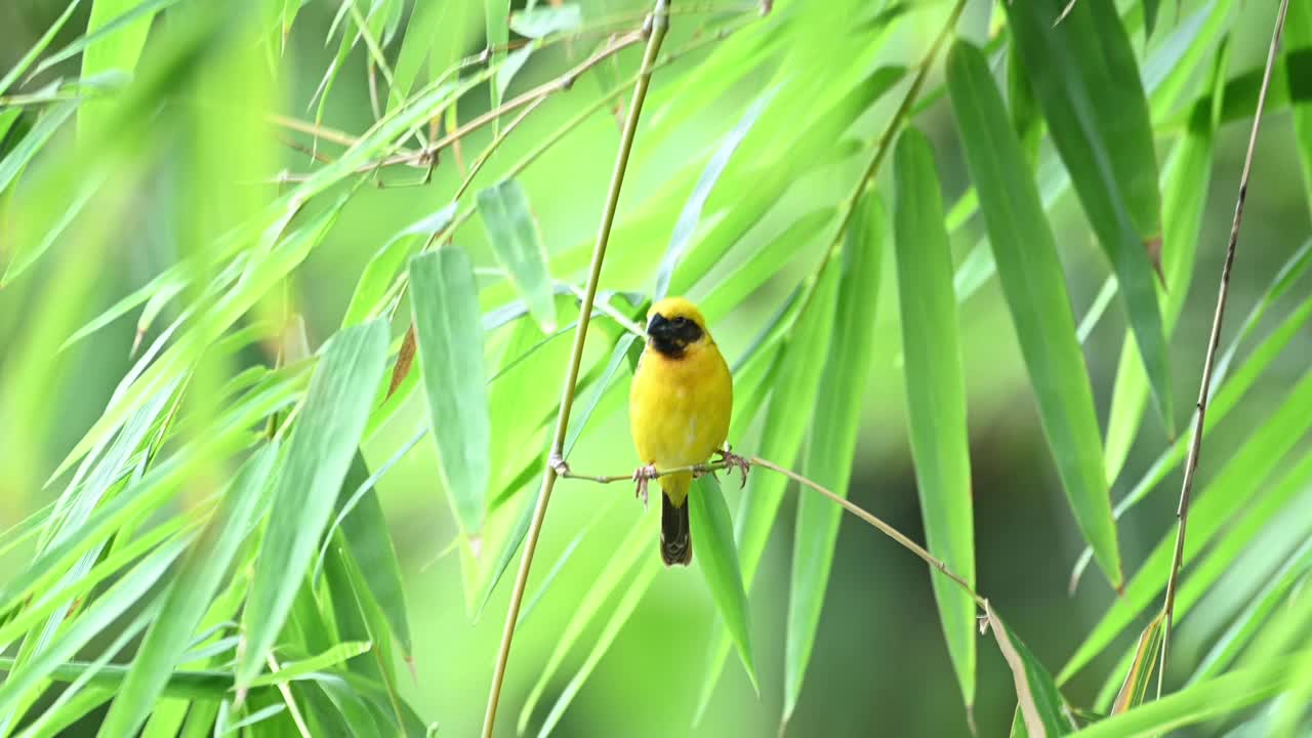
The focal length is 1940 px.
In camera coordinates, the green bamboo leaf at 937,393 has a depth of 1007 mm.
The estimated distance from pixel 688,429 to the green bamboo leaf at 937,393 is 153 mm.
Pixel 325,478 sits 734 mm from the camera.
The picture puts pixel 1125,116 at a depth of 972 mm.
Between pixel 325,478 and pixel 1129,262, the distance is 443 mm.
